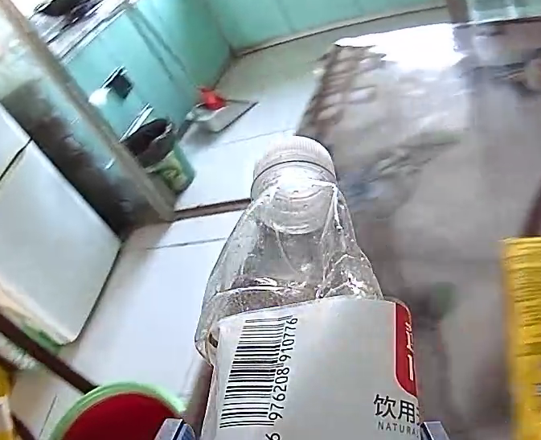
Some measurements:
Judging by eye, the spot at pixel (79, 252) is 1.80 m from the camera.
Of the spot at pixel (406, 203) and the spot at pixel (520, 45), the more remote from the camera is the spot at pixel (520, 45).
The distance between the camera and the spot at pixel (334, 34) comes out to 2.59 m.
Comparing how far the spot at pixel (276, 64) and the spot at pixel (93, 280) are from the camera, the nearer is the spot at pixel (93, 280).
